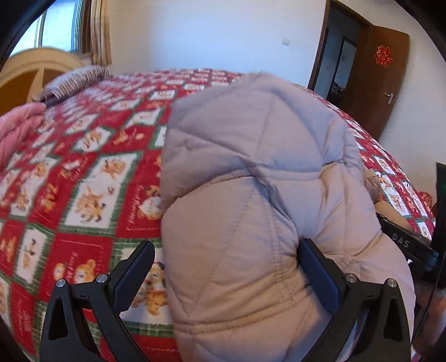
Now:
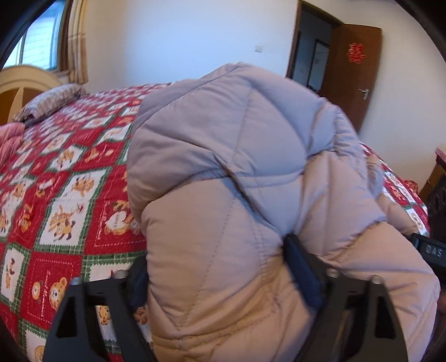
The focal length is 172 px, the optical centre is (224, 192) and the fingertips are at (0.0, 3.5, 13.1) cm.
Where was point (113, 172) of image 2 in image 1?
[145, 156]
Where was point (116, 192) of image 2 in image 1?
[149, 176]
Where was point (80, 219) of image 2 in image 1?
[111, 202]
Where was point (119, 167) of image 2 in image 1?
[151, 151]
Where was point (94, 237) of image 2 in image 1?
[126, 221]
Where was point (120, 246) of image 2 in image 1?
[154, 231]
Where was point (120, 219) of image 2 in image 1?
[154, 204]
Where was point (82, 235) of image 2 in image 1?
[113, 218]
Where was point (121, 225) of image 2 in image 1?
[155, 211]
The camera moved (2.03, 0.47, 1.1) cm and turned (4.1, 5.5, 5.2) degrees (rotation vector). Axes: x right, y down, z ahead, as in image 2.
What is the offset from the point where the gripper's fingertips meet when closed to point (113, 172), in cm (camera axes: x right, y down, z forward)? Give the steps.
In image 1: (145, 156)
Lens distortion: too large to triangulate
Estimated depth ≈ 22.1 cm
Right of the camera ≈ -16.9 cm
Down from the camera ≈ -3.0 cm
From the fingertips = (right, down, depth) − fingertips = (-16.9, -3.0, 22.1) − (0.0, 3.5, 13.1) = (-16.9, -6.5, 9.0) cm
Between the fingers? no
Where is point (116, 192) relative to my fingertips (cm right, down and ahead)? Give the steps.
In image 1: (149, 176)
Lens distortion: too large to triangulate
Estimated depth ≈ 19.2 cm
Right of the camera ≈ -14.1 cm
Down from the camera ≈ 0.0 cm
From the fingertips = (right, down, depth) − fingertips = (-14.1, 0.0, 19.2) − (0.0, 3.5, 13.1) = (-14.1, -3.5, 6.1) cm
Between the fingers? no
